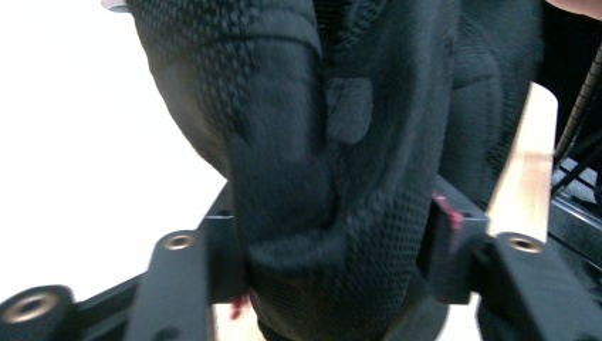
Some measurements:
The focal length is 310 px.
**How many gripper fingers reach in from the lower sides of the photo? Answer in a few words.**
Two gripper fingers

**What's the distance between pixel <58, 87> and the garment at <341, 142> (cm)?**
32.5

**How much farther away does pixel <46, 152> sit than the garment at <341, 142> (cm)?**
14.9

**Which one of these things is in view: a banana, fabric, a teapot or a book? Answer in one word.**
Fabric

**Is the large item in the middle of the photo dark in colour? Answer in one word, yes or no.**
Yes

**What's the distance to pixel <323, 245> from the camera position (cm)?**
9.0

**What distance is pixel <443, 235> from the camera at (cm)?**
7.6

